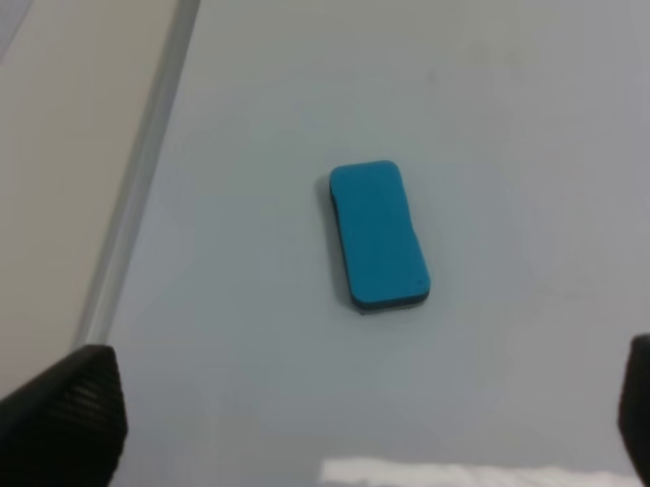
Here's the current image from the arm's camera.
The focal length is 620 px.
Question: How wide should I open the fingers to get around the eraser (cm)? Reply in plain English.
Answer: Around 4.5 cm, I'd say.

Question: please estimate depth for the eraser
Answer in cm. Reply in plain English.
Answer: 37.3 cm from the camera.

